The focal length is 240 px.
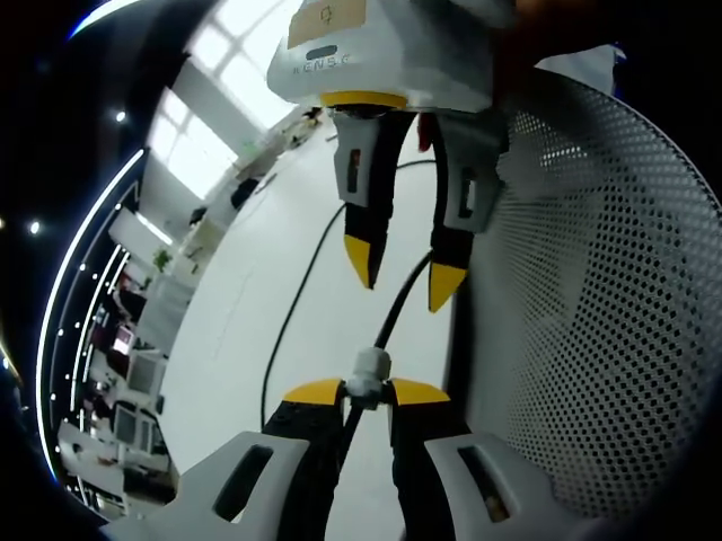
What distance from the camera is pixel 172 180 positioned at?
302.2cm

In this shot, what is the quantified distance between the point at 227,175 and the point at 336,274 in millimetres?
3437

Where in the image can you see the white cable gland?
(367, 370)

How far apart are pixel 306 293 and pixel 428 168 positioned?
0.345 metres

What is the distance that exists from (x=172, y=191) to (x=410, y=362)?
506.4 centimetres

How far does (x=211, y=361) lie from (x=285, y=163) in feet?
3.576

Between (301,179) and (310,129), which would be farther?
(310,129)

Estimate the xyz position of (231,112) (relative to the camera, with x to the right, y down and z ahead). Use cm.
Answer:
(-156.3, -188.5, 200.5)

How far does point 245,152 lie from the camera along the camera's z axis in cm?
252.5

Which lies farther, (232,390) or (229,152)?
(229,152)

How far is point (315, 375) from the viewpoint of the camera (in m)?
0.322

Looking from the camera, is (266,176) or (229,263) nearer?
(229,263)

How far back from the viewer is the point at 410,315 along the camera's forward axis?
0.294m

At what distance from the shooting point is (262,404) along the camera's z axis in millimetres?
343

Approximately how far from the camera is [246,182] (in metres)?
1.439

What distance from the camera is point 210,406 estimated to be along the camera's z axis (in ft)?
1.395

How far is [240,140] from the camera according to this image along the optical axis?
92.78 inches

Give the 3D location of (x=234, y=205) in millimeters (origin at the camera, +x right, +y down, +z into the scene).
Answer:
(-900, -461, 1420)
